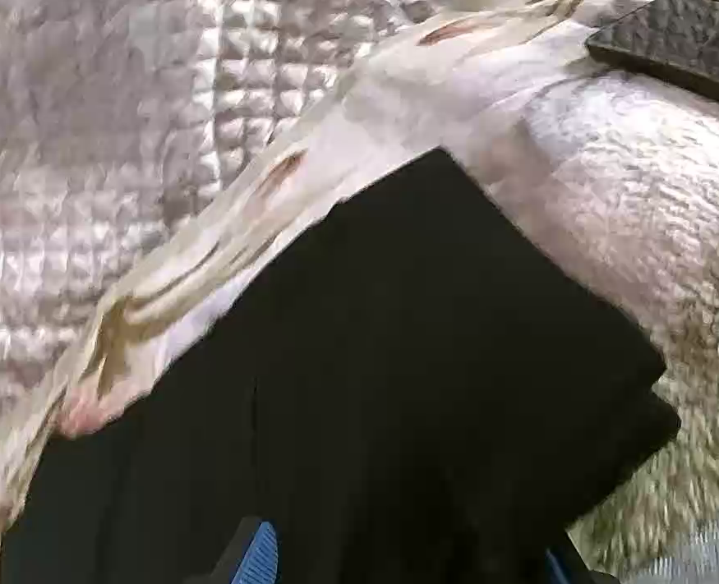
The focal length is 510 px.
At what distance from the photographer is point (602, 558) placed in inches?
3.55

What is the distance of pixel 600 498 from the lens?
0.290 ft

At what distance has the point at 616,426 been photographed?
90 mm

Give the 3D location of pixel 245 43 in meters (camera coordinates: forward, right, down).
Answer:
(0.466, -0.117, -0.259)

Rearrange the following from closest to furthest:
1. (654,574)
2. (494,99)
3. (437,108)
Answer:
(654,574) → (494,99) → (437,108)

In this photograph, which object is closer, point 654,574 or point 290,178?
point 654,574

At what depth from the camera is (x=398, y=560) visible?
0.342ft

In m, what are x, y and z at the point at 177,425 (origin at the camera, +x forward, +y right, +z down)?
(0.209, -0.082, 0.056)

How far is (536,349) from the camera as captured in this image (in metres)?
0.112

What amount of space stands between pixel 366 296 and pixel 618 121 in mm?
116

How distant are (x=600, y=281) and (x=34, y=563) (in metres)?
0.331

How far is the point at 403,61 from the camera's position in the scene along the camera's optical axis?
359 mm

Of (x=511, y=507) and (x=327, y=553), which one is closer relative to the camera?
(x=511, y=507)

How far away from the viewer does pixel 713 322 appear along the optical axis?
0.105 meters

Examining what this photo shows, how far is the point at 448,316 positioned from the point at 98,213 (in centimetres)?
50.7

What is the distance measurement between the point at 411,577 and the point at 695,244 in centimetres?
11.6

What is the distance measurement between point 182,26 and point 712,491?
521 mm

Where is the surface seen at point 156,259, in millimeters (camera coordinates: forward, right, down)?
(477, -201, -39)

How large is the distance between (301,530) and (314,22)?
0.499 metres

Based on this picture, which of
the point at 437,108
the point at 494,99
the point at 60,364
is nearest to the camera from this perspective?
the point at 494,99

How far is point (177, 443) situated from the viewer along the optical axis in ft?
0.657

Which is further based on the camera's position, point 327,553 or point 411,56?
point 411,56

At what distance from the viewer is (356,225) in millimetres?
198
